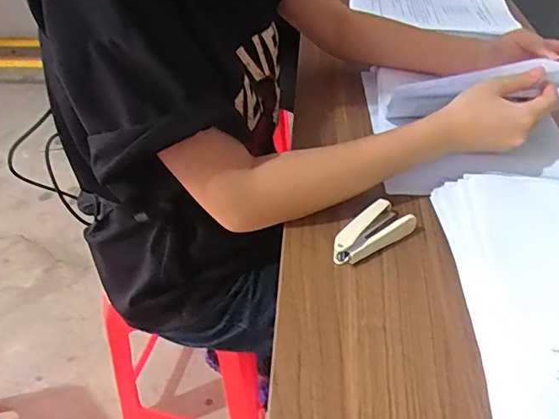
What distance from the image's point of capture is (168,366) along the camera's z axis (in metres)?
1.21

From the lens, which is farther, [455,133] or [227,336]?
[227,336]

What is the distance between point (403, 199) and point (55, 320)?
113.4 cm

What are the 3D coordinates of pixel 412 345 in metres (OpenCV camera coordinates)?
(0.109, 0.111, 0.403)

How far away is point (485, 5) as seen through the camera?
3.232 ft

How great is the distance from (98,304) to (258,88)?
931 millimetres

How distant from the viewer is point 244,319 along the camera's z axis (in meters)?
0.68

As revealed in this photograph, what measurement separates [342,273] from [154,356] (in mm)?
890

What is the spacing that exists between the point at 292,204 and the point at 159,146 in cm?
13.9

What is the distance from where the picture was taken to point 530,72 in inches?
20.02

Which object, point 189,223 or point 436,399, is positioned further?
point 189,223

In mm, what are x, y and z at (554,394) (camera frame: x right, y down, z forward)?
(188, 127, 336)

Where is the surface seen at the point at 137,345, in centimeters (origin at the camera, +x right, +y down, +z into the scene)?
(-31.7, 30.2, 110.3)

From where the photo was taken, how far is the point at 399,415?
359 mm

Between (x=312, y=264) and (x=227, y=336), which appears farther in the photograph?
(x=227, y=336)

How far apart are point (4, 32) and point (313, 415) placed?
2.45 m

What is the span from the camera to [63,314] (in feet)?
4.44

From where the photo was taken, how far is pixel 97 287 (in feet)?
4.72

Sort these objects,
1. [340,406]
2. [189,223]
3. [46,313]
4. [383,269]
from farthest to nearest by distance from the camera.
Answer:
[46,313], [189,223], [383,269], [340,406]

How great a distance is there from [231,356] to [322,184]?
57.2cm

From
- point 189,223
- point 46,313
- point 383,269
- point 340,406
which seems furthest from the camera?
point 46,313

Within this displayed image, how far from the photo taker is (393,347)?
401mm

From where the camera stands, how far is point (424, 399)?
0.37 meters
